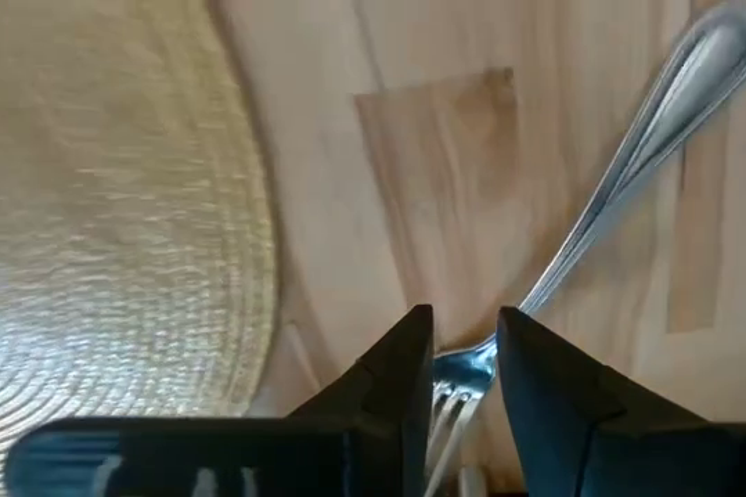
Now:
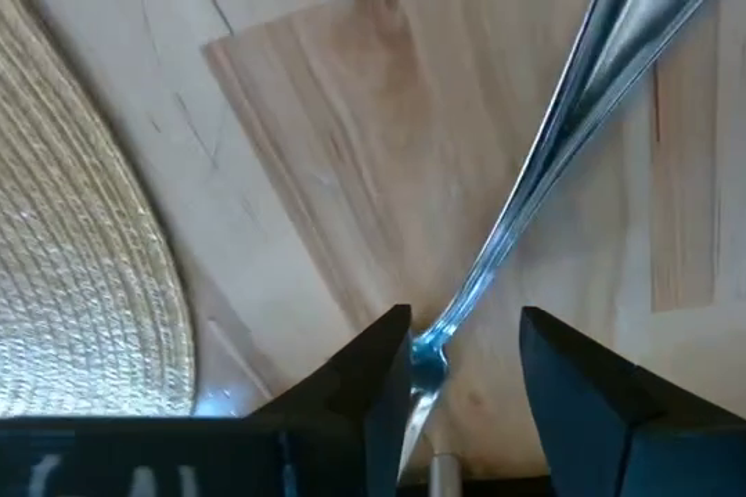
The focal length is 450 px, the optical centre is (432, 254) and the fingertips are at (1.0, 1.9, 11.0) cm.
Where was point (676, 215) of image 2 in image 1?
[690, 256]
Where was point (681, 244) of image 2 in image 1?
[692, 279]
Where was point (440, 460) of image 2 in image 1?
[467, 470]
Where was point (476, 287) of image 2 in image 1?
[532, 305]
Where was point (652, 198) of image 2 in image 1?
[674, 242]
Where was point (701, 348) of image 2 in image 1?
[701, 366]
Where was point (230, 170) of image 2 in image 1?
[351, 197]
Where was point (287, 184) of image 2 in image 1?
[393, 211]
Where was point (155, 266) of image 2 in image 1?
[261, 270]
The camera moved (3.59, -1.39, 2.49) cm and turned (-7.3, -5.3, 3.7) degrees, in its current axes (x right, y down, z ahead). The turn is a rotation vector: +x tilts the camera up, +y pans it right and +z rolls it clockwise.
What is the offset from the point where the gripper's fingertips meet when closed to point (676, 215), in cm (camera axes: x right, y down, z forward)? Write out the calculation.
In image 1: (690, 256)
Lens distortion: small
Corrected for the turn = (690, 256) rotated by (7.3, 5.3, -3.7) degrees = (749, 177)
Disparity in x = 749 - 676 = 73 px
Pixels from centre = 749 - 432 = 317 px
Depth = (focal length * move right - pixels from centre * move ahead) / disparity = (450 * 3.59 - 317 * 2.49) / 73 = (1615.5 - 789.33) / 73 = 826.17 / 73 = 11.3 cm
Right of the camera = (x - centre x) * depth / focal length = (676 - 432) * 11.3 / 450 = 6.1 cm
Down from the camera = (y - centre y) * depth / focal length = (215 - 254) * 11.3 / 450 = -1.0 cm
From the fingertips = (right, down, depth) - fingertips = (6.1, -1.0, 11.3) - (1.0, 1.9, 11.0) = (5.1, -2.9, 0.3) cm
Is that point where the fingertips would close? no
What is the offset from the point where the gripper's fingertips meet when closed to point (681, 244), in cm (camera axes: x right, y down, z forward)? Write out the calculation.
In image 1: (692, 279)
Lens distortion: small
Corrected for the turn = (692, 279) rotated by (7.3, 5.3, -3.7) degrees = (751, 202)
Disparity in x = 751 - 681 = 70 px
Pixels from centre = 751 - 432 = 319 px
Depth = (focal length * move right - pixels from centre * move ahead) / disparity = (450 * 3.59 - 319 * 2.49) / 70 = (1615.5 - 794.31) / 70 = 821.19 / 70 = 11.7 cm
Right of the camera = (x - centre x) * depth / focal length = (681 - 432) * 11.7 / 450 = 6.5 cm
Down from the camera = (y - centre y) * depth / focal length = (244 - 254) * 11.7 / 450 = -0.3 cm
From the fingertips = (right, down, depth) - fingertips = (6.5, -0.3, 11.7) - (1.0, 1.9, 11.0) = (5.5, -2.2, 0.7) cm
Is that point where the fingertips would close? no
